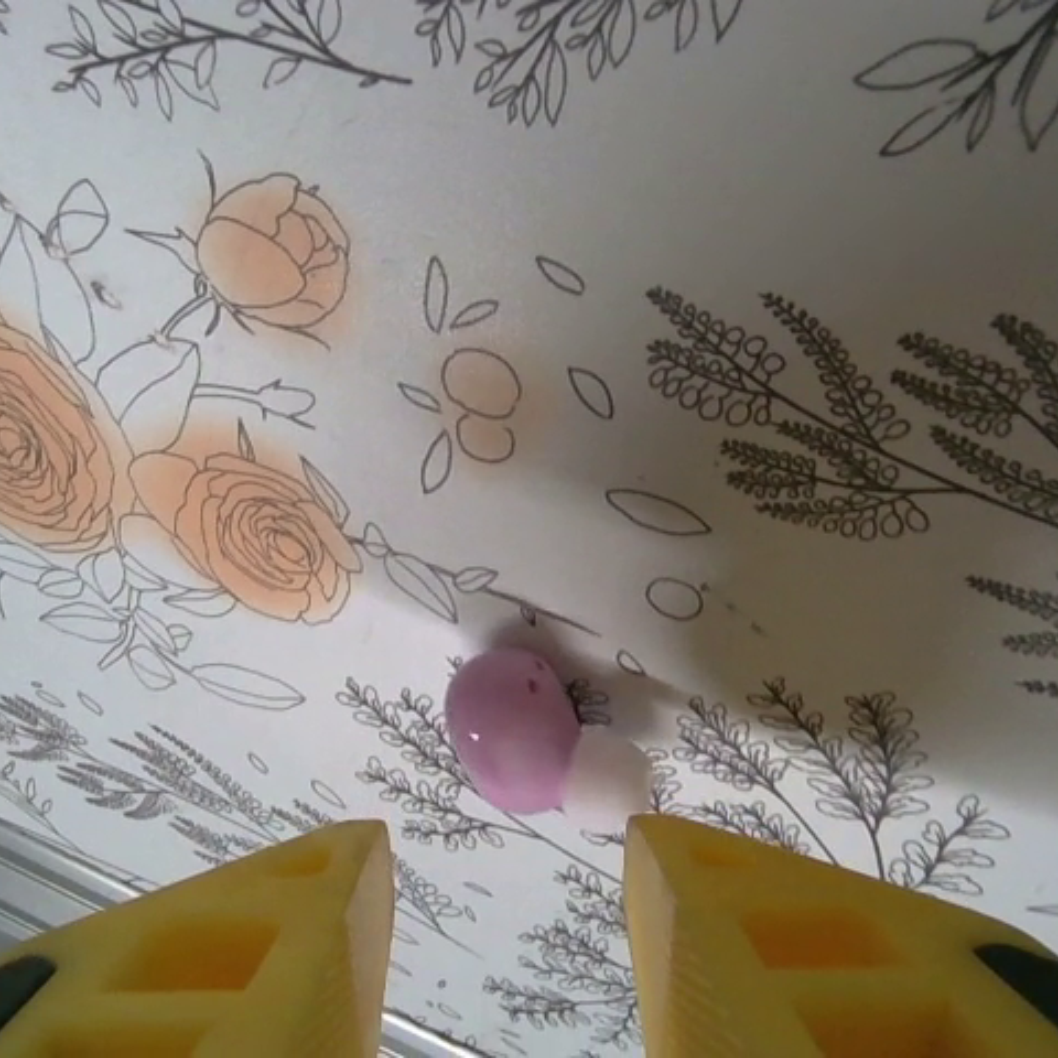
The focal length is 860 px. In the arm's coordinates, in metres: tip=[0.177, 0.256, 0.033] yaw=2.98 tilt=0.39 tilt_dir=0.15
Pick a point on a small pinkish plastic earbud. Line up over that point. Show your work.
Small pinkish plastic earbud: at (527, 754)
Where the gripper would land: (538, 787)
Offset right in the picture ~ -0.002 m
Offset up in the picture ~ 0.004 m
Picture right, in the arm's axes = (cos(yaw), sin(yaw)) = (cos(2.98), sin(2.98)) = (-0.987, 0.161)
Picture up, in the arm's axes = (-sin(yaw), cos(yaw)) = (-0.161, -0.987)
Move = offset right * picture right + offset up * picture up = -0.002 * (-0.987, 0.161) + 0.004 * (-0.161, -0.987) = (0.001, -0.004) m
Goal = tip + move = (0.177, 0.256) + (0.001, -0.004) = (0.178, 0.252) m
Distance to move = sqrt(0.001**2 + (-0.004)**2) = 0.004 m
Already lined up (within 0.02 m)? 0.004 < 0.02, so yes
